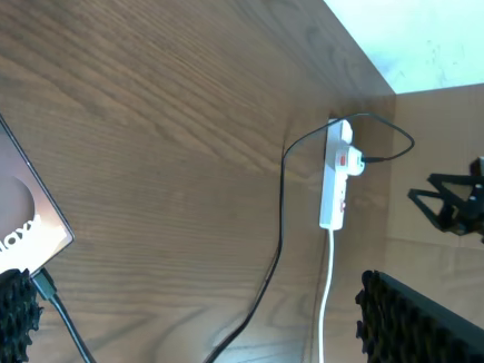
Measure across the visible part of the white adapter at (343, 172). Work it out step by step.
Real size ≈ 19.8 cm
Opposite edges: (338, 228), (348, 123)
Size in the image = √((348 − 338)² + (228 − 123)²) = 105 px
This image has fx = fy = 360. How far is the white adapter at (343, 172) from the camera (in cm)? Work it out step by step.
Depth = focal length × real size ÷ size in the image = 360 × 19.8 ÷ 105 = 67.9 cm
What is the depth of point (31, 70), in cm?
27.5
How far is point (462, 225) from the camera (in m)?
0.565
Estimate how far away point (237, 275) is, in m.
0.476
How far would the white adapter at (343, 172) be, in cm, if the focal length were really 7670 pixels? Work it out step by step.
Depth = focal length × real size ÷ size in the image = 7670 × 19.8 ÷ 105 = 1446.3 cm
